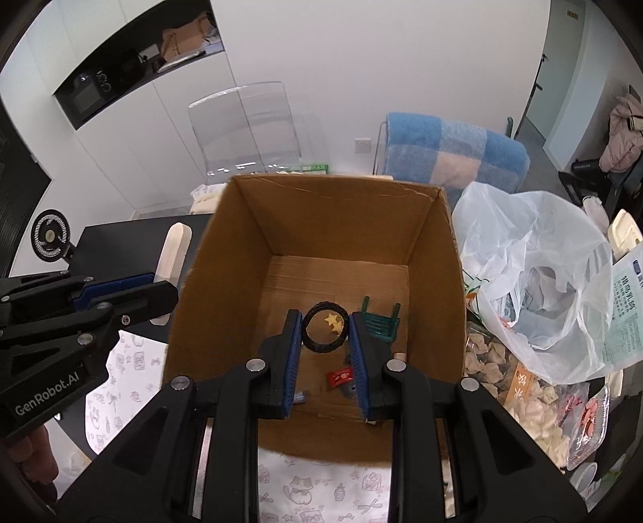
Relative to the camera, pixel (184,348) sits at a depth of 220 millimeters.
In camera coordinates, pixel (141,126) has a depth of 980 millimeters.
Measured in 3D, the distance from pixel (130,198) to pixel (209,337) is 1930 millimeters.
From pixel (141,126) to pixel (184,348) it is 1419 millimeters.
